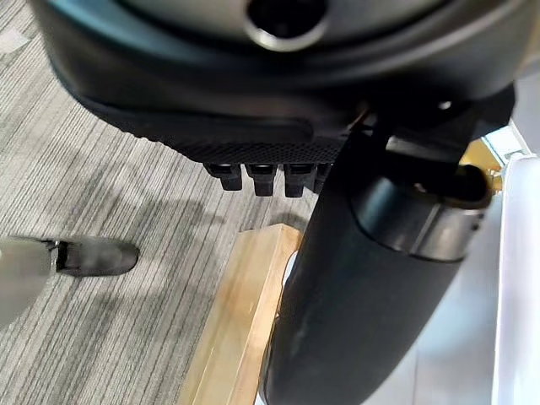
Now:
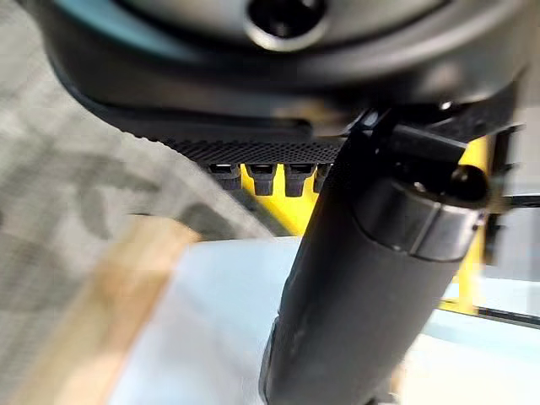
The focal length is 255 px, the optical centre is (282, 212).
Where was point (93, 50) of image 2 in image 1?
on the gripper
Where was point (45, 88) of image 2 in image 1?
hidden
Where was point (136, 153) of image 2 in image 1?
hidden
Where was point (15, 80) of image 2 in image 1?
hidden
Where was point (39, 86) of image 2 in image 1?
hidden
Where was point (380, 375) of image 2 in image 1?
on the gripper
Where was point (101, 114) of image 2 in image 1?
on the gripper
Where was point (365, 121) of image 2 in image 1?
on the gripper
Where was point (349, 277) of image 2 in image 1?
on the gripper
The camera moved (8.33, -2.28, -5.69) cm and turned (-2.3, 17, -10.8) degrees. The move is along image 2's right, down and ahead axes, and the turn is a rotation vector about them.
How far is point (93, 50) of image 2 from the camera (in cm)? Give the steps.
Same point in image 1: it moves with the camera, so can't triangulate
Depth ≈ 4.6 cm
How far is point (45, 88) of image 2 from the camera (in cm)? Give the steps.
Same point in image 1: hidden, so can't triangulate
Depth ≈ 49.9 cm
